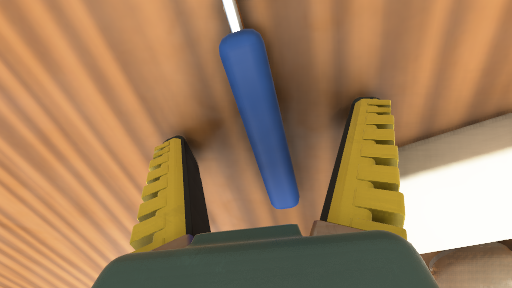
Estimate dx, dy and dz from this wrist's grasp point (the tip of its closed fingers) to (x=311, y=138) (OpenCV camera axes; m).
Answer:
(0.032, 0.001, 0.006)

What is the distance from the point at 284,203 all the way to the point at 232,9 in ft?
0.420

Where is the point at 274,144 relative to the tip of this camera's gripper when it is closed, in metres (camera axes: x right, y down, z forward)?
(0.005, 0.005, -0.011)

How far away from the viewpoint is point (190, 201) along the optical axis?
0.088 m

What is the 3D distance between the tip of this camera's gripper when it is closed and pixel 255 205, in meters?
0.078

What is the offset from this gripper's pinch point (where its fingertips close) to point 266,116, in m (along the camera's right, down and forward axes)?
(-0.001, -0.011, -0.021)

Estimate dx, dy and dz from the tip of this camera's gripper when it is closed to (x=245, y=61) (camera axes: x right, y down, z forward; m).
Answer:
(-0.012, -0.036, -0.037)

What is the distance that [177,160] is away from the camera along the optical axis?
0.115m

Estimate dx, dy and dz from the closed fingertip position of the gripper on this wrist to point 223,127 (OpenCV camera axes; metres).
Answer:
(-0.029, -0.006, 0.005)

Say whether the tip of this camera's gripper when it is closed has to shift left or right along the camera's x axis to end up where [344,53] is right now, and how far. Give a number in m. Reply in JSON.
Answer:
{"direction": "right", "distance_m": 0.042}

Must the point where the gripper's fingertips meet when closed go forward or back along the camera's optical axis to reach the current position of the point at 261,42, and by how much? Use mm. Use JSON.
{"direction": "back", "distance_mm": 38}

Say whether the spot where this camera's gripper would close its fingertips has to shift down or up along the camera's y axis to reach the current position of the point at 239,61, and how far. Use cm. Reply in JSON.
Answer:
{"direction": "up", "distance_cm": 3.6}

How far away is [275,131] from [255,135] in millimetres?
12

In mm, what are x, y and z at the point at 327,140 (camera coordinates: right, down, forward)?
(50, -2, 146)

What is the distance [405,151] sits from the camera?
0.138 metres

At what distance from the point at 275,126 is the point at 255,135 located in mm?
13

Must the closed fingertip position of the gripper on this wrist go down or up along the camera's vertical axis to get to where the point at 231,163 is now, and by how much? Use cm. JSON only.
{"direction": "down", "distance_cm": 2.0}

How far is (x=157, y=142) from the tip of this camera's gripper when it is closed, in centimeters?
8.2

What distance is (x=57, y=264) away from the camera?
0.277m

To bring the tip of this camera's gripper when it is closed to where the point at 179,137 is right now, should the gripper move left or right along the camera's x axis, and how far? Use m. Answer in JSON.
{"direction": "left", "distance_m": 0.058}
